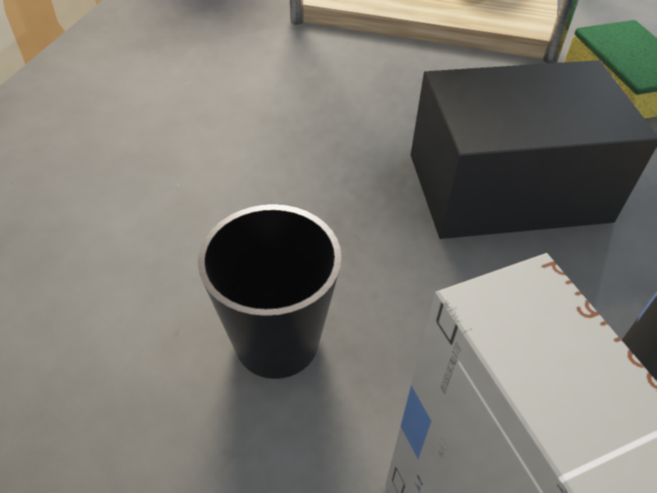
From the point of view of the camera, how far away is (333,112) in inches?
18.84

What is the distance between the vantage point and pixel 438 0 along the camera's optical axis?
22.22 inches

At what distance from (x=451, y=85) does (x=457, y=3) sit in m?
0.223

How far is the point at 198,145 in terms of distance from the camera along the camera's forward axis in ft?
1.474

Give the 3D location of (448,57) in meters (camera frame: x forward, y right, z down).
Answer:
(0.534, 0.106, -0.167)

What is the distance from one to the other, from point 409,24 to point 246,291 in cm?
32.9

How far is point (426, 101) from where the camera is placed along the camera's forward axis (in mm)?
392

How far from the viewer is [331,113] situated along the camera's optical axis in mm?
478

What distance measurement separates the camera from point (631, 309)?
1.182 ft

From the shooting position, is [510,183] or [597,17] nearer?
[510,183]

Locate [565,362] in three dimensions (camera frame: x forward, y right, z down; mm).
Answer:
(156, 61, 30)

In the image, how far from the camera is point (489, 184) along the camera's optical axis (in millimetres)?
360

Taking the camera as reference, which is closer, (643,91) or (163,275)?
(163,275)

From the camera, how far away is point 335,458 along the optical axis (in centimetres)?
29.8

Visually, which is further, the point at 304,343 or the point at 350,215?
the point at 350,215

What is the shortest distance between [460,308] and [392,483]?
5.59 inches

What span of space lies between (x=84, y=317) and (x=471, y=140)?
0.803ft
